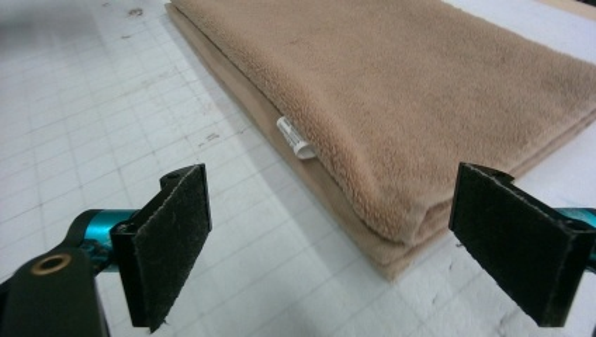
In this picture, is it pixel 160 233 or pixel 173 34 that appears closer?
pixel 160 233

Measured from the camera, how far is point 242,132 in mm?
210

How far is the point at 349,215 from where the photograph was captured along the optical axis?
155 millimetres

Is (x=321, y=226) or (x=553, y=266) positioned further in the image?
(x=321, y=226)

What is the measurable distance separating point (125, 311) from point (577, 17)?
42.1 cm

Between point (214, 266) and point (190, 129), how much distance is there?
0.341 feet

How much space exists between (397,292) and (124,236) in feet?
0.400

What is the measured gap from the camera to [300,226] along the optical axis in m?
0.164

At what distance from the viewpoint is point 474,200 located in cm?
9.0

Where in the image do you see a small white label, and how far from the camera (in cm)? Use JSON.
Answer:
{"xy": [294, 138], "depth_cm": 17.5}

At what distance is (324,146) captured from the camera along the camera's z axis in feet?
0.532

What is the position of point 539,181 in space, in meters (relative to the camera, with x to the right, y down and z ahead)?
(0.140, 0.007, 0.175)

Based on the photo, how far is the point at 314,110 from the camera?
0.176 meters

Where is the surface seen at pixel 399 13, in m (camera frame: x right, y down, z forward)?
(0.086, -0.131, 0.254)

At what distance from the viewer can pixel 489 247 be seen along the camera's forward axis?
8.4cm

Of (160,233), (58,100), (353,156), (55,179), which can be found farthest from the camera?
(58,100)

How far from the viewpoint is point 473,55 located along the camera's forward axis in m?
0.209

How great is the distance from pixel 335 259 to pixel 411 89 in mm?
117
